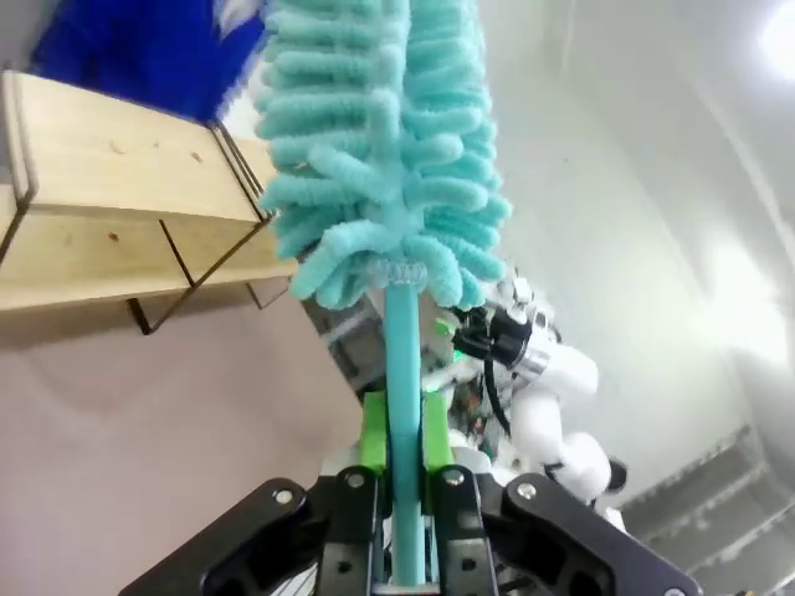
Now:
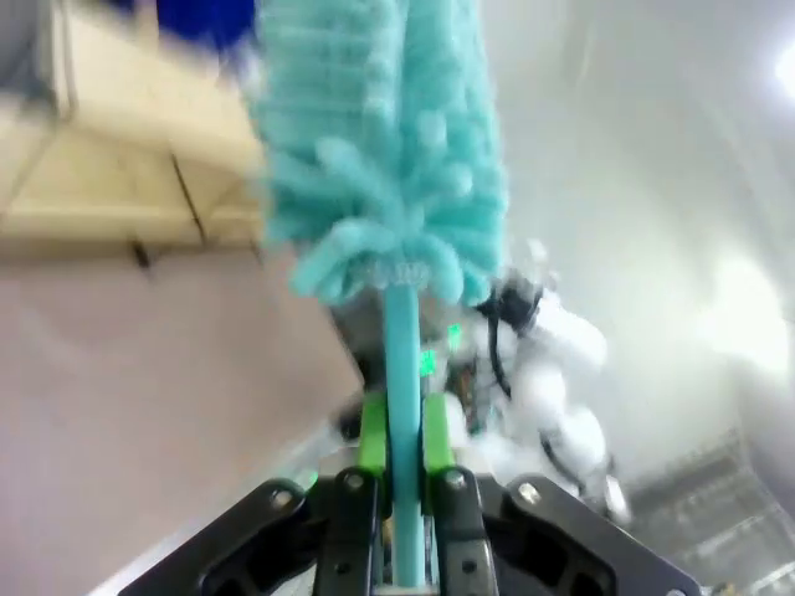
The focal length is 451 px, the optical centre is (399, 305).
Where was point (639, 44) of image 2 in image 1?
[614, 50]
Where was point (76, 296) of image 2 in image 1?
[80, 369]
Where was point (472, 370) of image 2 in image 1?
[476, 390]
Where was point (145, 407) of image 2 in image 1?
[157, 471]
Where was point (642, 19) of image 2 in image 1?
[615, 25]
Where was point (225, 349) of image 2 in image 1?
[229, 405]
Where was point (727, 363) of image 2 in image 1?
[732, 358]
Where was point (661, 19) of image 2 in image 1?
[634, 23]
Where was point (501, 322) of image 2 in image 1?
[493, 359]
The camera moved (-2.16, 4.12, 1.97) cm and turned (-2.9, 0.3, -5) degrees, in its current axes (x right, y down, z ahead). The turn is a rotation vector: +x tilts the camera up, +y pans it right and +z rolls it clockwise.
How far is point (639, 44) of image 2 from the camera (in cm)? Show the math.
Same point in image 1: (614, 50)
Lens distortion: too large to triangulate
Estimated depth ≈ 240.4 cm
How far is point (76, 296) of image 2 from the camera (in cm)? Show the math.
Same point in image 1: (80, 369)
Lens distortion: too large to triangulate
Estimated depth ≈ 57.0 cm
